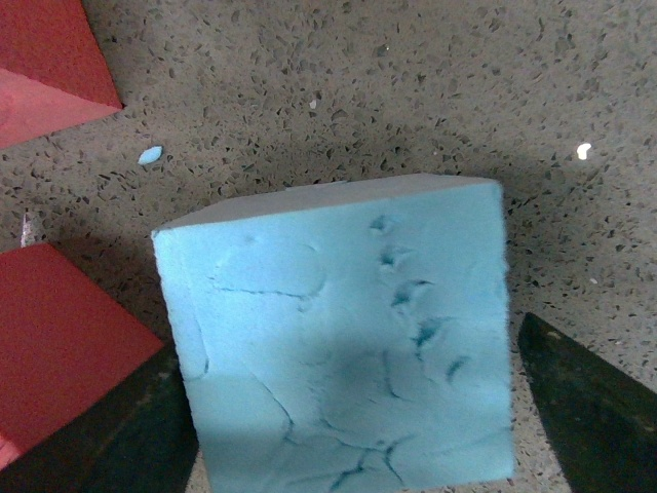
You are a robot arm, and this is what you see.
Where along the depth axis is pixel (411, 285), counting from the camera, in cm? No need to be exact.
approximately 7 centimeters

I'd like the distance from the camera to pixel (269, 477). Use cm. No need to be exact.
approximately 8 centimeters

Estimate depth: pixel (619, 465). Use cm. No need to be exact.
approximately 7 centimeters

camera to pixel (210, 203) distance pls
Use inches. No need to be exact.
approximately 5 inches

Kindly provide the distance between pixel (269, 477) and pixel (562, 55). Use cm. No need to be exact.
approximately 14 centimeters

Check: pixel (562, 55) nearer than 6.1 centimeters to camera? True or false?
false

